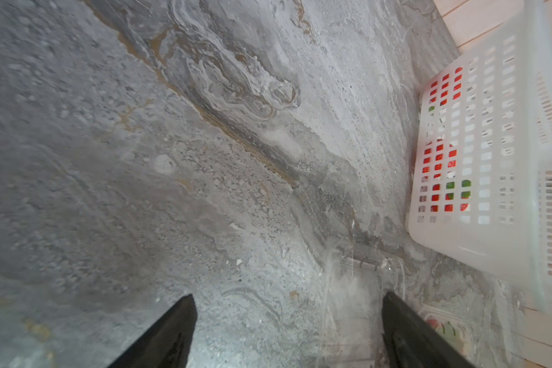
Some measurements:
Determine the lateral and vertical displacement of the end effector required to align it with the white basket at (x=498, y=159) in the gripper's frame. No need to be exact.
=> 173mm to the right and 24mm up
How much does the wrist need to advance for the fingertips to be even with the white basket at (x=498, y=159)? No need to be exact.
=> 102mm
